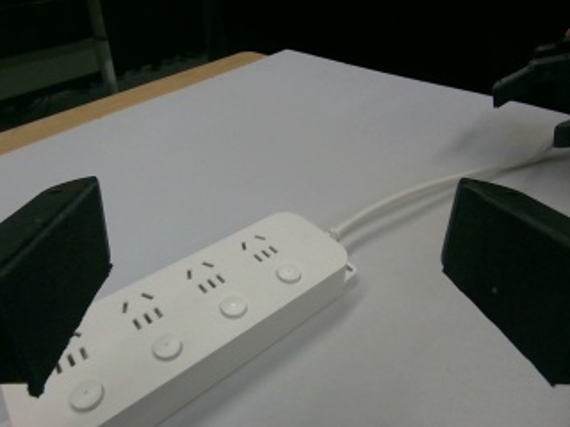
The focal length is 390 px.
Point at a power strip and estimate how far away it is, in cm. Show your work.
Position in the image: (177, 330)
Edges: (139, 282), (212, 385)
Apparent size = √((212 - 139)² + (385 - 282)²) = 126 px
Physical size ≈ 7.3 cm
Distance = focal length × physical size / apparent size = 390 × 7.3 / 126 = 22.6 cm
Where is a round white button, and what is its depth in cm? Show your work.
Position in the image: (86, 395)
Edges: (70, 396), (102, 396)
Apparent size = 102 - 70 = 32 px
Physical size ≈ 1.5 cm
Distance = focal length × physical size / apparent size = 390 × 1.5 / 32 = 18.3 cm
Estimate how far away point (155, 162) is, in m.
0.408
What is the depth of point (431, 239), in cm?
31.1
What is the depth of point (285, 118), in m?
0.495
